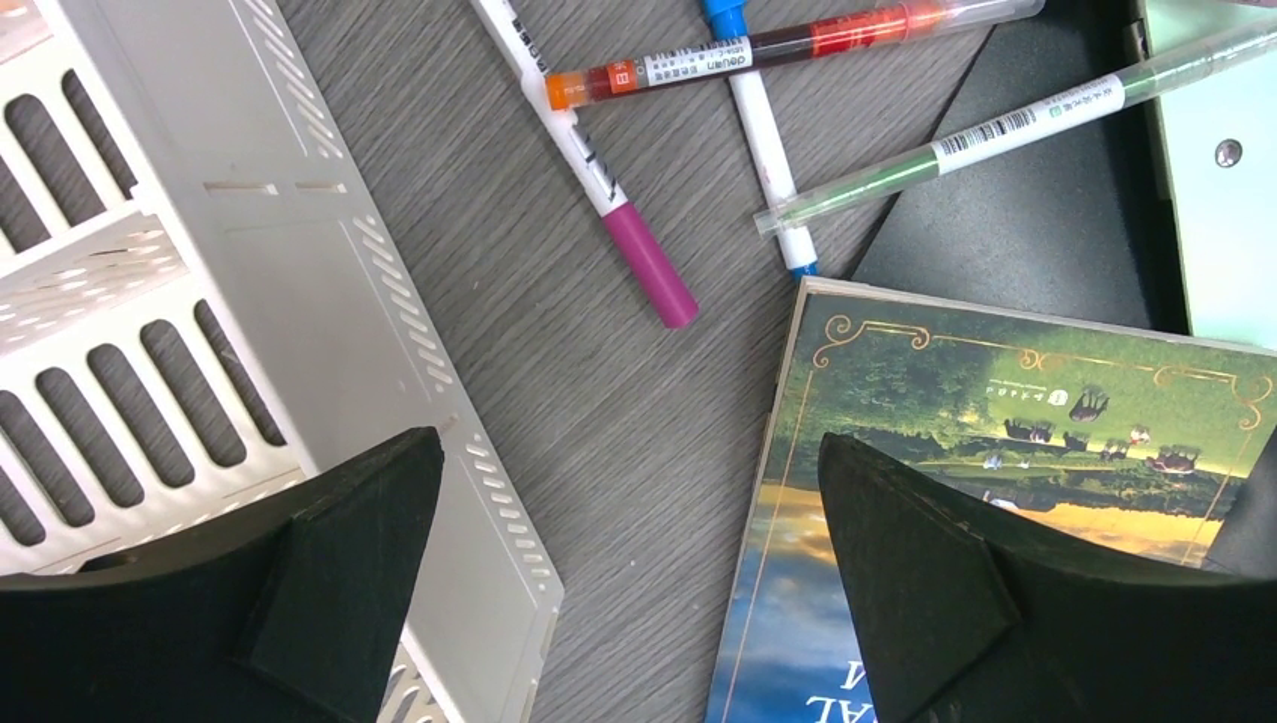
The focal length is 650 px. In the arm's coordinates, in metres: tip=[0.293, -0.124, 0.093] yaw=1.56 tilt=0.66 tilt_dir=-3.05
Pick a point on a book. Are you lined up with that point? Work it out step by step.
Book: at (1097, 425)
Where the gripper would land if it went straight down: (646, 367)
Gap right in the picture: about 0.140 m
Gap up in the picture: about -0.010 m
Picture right, in the arm's axes = (cos(yaw), sin(yaw)) = (cos(1.56), sin(1.56)) = (0.011, 1.000)
Picture up, in the arm's axes = (-sin(yaw), cos(yaw)) = (-1.000, 0.011)
Move = gap right * picture right + gap up * picture up = 0.140 * (0.011, 1.000) + (-0.010) * (-1.000, 0.011) = (0.012, 0.140) m
Target = tip + move = (0.293, -0.124) + (0.012, 0.140) = (0.305, 0.016) m
Length of the move = sqrt(0.012^2 + 0.140^2) = 0.141 m
Lined up (within 0.02 m)? 0.141 >= 0.02, so no
